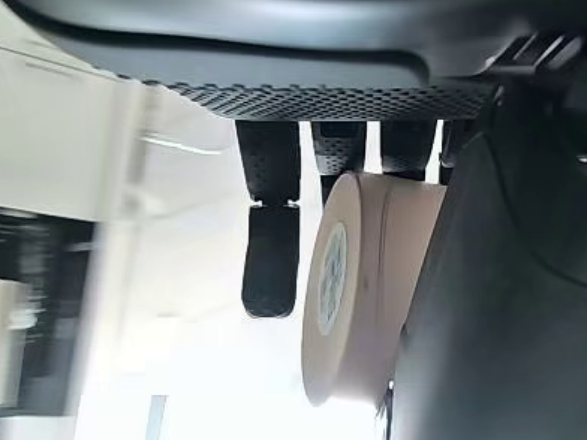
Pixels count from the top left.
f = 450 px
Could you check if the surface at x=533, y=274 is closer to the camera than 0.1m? Yep
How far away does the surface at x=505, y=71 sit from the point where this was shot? 0.060m
